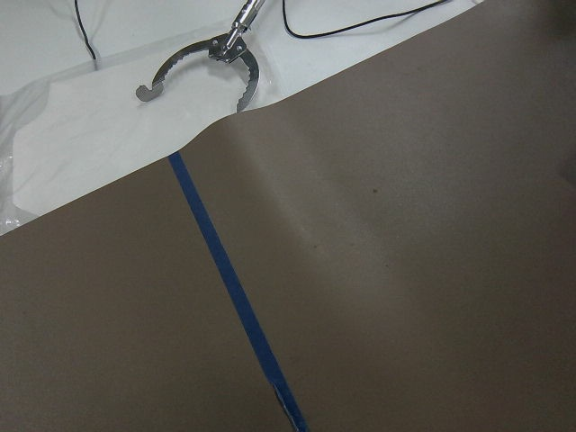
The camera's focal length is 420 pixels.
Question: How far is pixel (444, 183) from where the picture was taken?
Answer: Approximately 30.0 centimetres

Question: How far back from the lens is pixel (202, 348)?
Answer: Approximately 27.0 centimetres

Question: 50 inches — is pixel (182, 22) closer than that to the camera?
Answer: Yes

